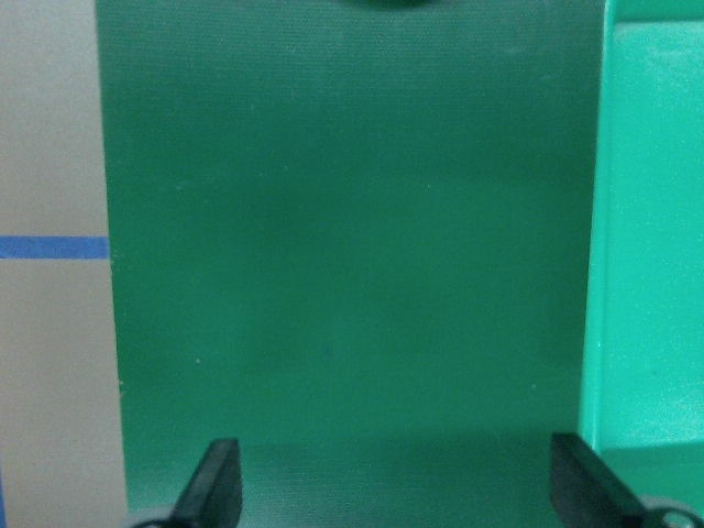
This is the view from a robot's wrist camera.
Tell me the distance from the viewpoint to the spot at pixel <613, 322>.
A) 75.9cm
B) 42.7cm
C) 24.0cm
C) 24.0cm
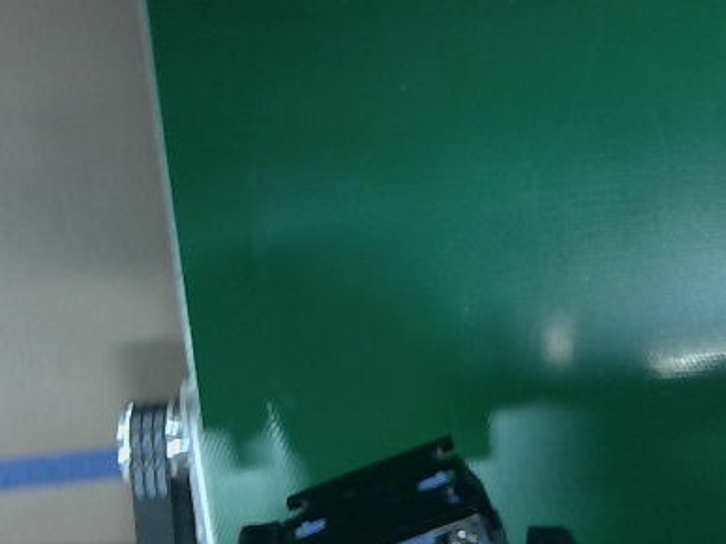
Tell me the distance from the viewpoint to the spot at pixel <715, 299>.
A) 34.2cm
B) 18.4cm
B) 18.4cm
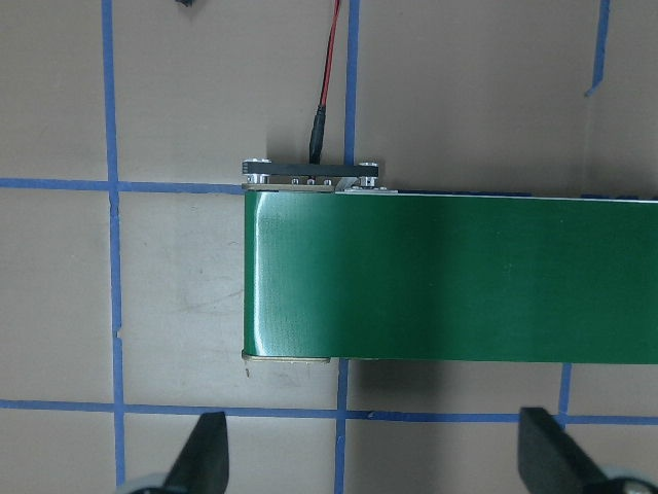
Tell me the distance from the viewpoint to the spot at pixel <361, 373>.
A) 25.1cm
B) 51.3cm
B) 51.3cm
